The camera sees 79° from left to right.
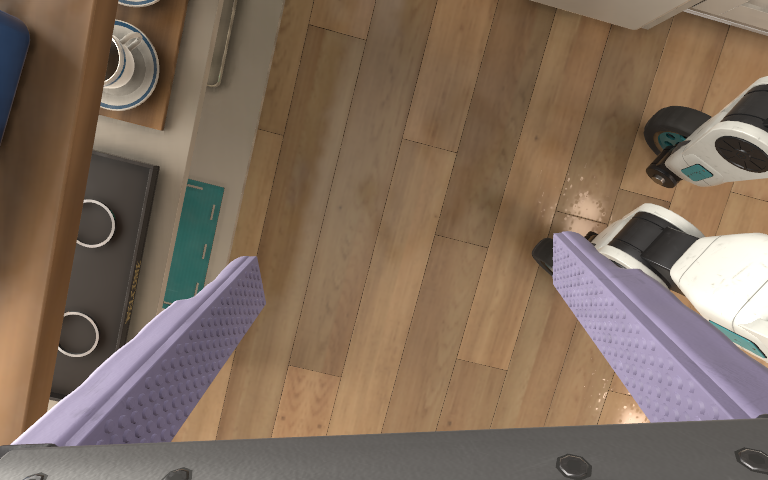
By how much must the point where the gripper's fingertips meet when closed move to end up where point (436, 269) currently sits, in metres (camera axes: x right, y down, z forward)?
(0.126, 0.062, 0.988)

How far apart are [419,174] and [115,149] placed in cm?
68.1

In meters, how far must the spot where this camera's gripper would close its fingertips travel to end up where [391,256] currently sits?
0.98

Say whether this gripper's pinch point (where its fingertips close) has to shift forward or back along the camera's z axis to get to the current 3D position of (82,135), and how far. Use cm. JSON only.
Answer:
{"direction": "forward", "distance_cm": 13.9}

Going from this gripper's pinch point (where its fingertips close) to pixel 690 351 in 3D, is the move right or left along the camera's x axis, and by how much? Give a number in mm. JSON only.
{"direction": "right", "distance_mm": 61}

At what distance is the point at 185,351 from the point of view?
0.469 ft

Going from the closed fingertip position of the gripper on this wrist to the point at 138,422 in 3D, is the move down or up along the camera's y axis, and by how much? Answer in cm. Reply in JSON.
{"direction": "down", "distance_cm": 3.3}

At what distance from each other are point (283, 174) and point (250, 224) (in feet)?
0.49

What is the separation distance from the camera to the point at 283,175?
1153 millimetres

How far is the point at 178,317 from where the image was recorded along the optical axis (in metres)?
0.15

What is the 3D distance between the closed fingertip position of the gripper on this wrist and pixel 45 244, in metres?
0.29

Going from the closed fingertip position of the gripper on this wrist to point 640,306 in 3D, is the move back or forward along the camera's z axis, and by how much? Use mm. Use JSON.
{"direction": "back", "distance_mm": 79}

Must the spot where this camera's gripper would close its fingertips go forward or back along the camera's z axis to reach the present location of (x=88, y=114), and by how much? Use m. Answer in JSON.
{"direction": "forward", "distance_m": 0.140}

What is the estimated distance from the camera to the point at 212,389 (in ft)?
4.00

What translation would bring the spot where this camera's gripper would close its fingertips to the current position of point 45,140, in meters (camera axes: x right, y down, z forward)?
(-0.252, -0.085, 0.129)

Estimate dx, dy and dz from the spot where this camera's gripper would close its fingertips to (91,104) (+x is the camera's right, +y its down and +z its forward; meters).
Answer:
(-0.226, -0.114, 0.141)

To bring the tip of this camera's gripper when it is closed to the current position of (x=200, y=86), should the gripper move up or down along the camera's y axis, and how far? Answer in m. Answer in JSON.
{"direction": "up", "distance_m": 0.233}

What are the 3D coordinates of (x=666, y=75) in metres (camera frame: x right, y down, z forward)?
(0.693, -0.403, 1.148)

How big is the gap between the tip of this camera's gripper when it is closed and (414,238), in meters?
0.98

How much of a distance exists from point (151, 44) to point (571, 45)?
0.94 metres
